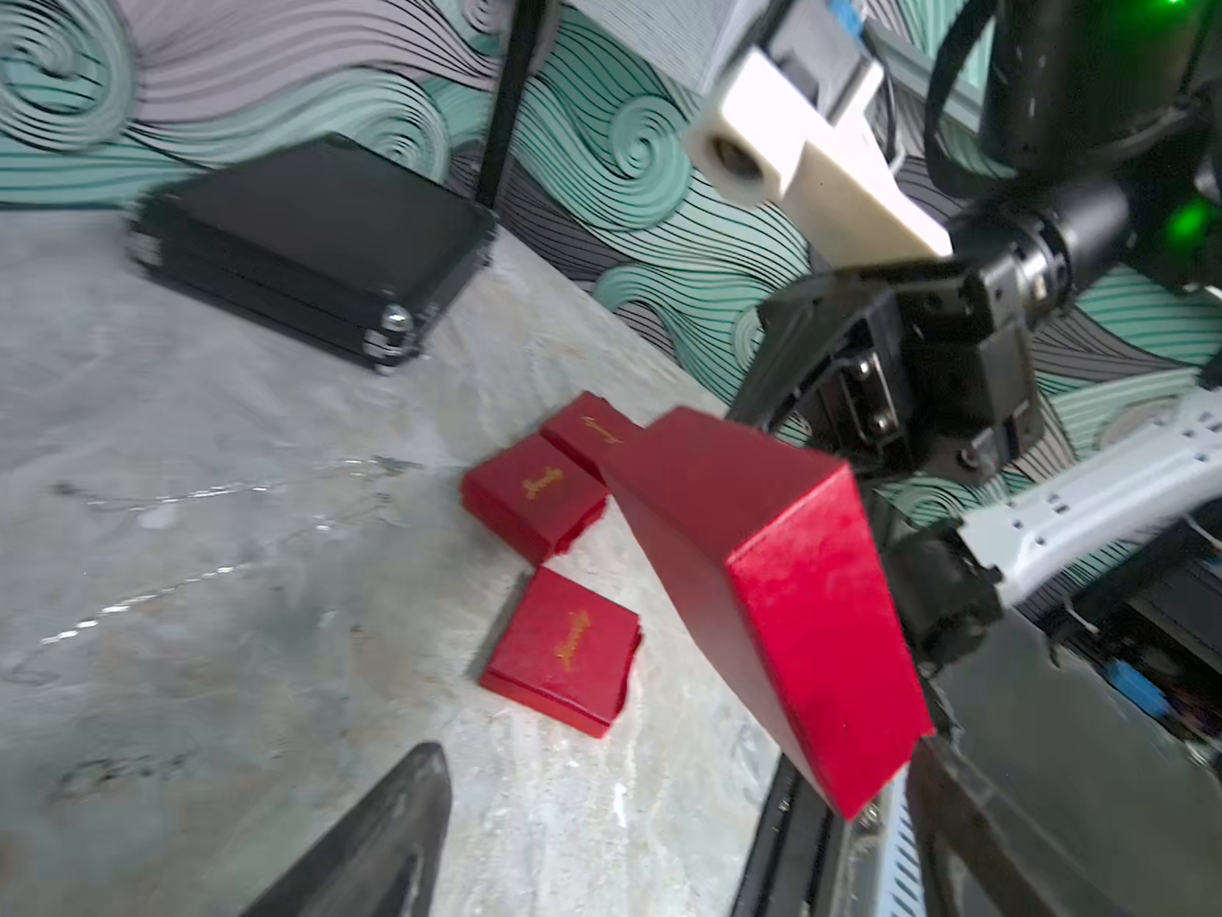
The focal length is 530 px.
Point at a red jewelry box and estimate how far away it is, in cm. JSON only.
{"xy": [528, 492], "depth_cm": 40.2}
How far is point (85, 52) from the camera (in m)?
0.42
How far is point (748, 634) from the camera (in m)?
0.11
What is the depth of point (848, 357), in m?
0.18
